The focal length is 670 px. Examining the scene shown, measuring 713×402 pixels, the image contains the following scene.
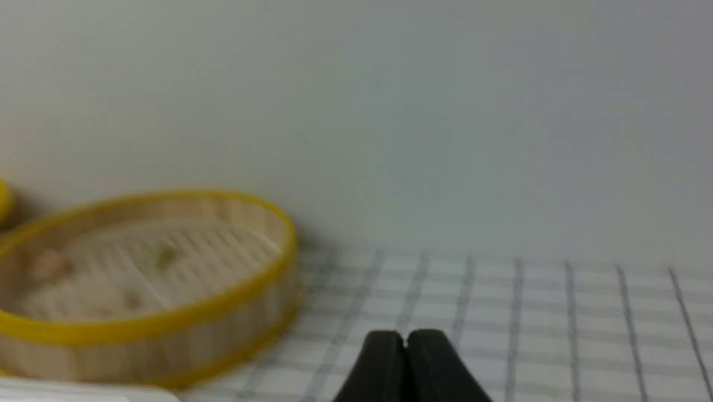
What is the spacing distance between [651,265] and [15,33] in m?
0.646

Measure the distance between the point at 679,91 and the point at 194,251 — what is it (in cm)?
45.6

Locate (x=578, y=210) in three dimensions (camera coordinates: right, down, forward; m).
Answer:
(0.206, 0.009, 0.619)

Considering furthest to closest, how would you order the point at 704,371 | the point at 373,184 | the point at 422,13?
1. the point at 373,184
2. the point at 422,13
3. the point at 704,371

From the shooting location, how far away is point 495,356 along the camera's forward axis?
0.515 metres

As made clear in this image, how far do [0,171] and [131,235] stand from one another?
19.3 centimetres

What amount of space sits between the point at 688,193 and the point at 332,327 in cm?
33.3

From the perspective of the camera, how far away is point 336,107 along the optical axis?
62.7cm

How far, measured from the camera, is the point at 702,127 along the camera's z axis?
55.5cm

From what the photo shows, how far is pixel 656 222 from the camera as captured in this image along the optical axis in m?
0.606

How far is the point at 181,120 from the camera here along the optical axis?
675 millimetres

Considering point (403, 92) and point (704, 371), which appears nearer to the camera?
point (704, 371)

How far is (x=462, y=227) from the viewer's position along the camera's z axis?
0.659 m

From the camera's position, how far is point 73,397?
0.488 m

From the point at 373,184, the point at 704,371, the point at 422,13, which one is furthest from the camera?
the point at 373,184

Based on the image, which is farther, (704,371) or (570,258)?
(570,258)

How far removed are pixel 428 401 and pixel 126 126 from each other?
25.97 inches

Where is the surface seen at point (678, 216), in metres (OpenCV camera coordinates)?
(0.289, 0.014, 0.598)

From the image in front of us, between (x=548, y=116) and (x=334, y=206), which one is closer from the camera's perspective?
(x=548, y=116)

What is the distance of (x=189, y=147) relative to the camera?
2.263 ft

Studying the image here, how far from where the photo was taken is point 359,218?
68.4 centimetres

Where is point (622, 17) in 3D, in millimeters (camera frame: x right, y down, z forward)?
(211, -145, 529)

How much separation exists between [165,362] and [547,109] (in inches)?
14.65
